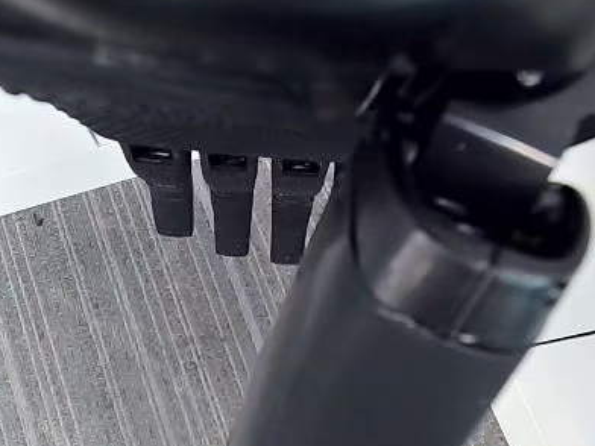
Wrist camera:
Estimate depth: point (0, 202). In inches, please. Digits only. 25.7
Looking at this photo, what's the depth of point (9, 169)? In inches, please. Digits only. 23.5
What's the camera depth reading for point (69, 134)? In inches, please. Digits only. 22.9
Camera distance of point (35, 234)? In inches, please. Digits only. 27.1
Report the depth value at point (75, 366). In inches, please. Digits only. 24.7
